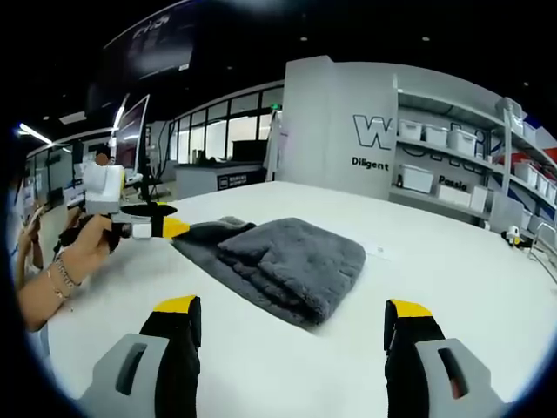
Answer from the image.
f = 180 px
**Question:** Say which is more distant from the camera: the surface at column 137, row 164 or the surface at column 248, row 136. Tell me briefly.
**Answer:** That's the surface at column 248, row 136.

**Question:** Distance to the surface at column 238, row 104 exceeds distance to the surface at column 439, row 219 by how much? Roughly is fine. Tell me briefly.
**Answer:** Close to 3.1 m.

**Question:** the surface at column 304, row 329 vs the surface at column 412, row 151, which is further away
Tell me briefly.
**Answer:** I think the surface at column 412, row 151.

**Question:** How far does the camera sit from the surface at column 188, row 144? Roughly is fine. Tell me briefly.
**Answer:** Estimated at 5.0 m.

